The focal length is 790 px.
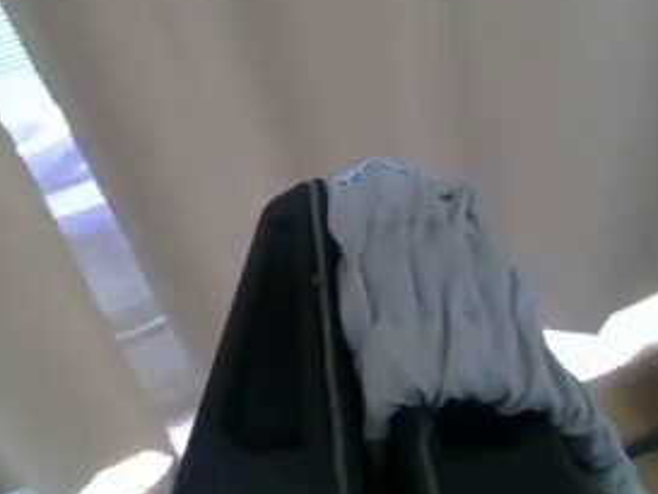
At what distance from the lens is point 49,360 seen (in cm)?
95.7

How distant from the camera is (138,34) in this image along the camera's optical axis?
0.715m

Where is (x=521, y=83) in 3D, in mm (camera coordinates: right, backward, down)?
(207, -857, -179)

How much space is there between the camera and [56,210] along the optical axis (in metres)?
0.779

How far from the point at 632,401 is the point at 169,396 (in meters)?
0.643

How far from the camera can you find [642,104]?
90.6cm

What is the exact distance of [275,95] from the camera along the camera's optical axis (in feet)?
2.581

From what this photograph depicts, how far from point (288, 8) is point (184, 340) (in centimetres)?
43.3

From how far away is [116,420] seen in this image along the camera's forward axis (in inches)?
40.45

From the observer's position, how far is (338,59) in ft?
2.569

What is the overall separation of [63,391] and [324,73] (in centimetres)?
53.9

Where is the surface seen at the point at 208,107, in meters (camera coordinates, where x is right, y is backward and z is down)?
(-0.121, -0.763, -0.139)

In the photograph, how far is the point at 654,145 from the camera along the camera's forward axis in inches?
37.73

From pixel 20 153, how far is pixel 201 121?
178mm

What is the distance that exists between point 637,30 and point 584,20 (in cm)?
6.8

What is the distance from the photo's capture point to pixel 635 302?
113.0 centimetres

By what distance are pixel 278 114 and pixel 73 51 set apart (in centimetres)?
21.2

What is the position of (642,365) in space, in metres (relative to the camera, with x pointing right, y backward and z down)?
(0.450, -1.152, 0.170)
